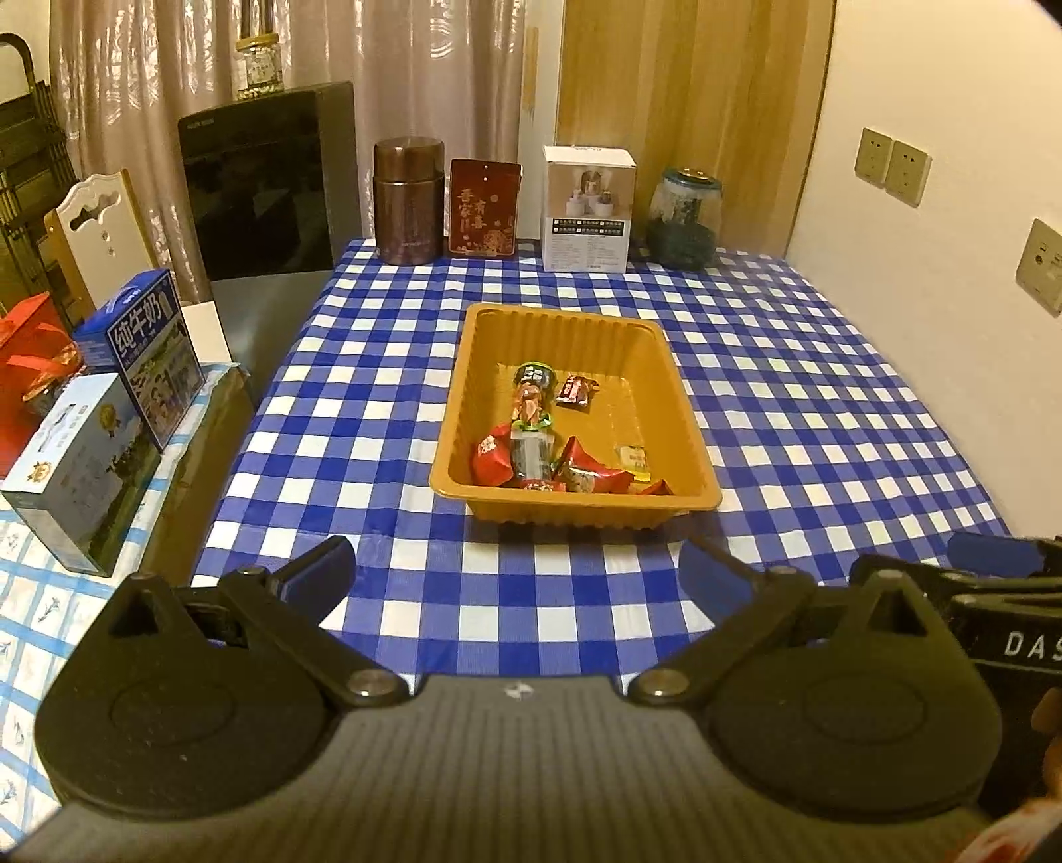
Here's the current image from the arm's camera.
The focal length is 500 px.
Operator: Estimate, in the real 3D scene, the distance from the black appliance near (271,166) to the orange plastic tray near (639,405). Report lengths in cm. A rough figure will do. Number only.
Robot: 81
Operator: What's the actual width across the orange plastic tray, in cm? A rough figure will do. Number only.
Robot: 22
